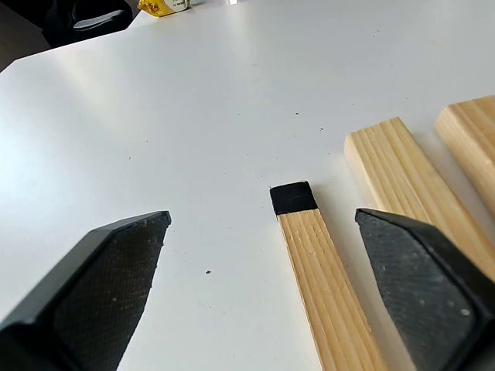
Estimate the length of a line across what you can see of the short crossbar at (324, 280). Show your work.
Actual span ≈ 2.5 cm
Opposite edges: (299, 291), (346, 272)
Span in the image = √((346 − 299)² + (291 − 272)²) = 51 px
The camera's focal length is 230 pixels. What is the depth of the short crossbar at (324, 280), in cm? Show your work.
Distance = focal length × actual span / span in the image = 230 × 2.5 / 51 = 11.3 cm
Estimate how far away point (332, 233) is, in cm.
13.2
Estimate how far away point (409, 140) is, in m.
0.15
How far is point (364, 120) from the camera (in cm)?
18.4
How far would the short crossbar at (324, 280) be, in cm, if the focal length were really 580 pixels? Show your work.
Distance = focal length × actual span / span in the image = 580 × 2.5 / 51 = 28.4 cm
